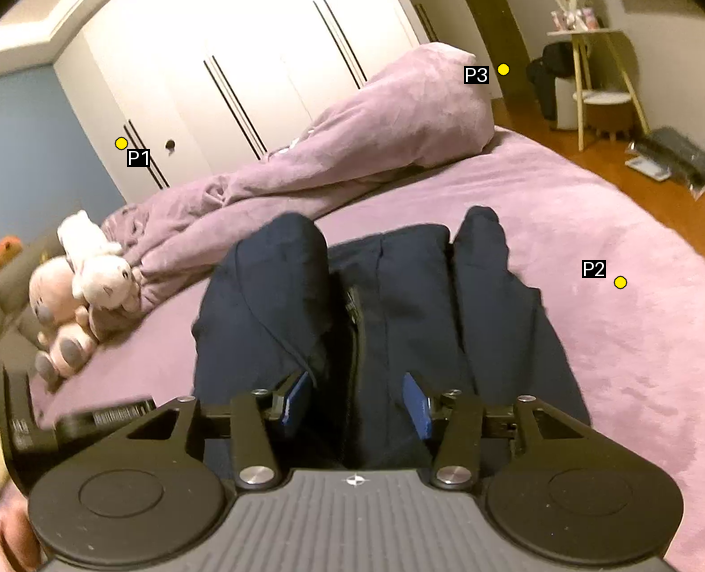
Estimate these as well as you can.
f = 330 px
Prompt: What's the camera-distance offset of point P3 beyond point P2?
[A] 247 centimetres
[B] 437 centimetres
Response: A

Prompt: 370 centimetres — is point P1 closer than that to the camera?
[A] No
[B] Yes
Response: B

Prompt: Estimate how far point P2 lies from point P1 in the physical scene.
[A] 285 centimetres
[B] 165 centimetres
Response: A

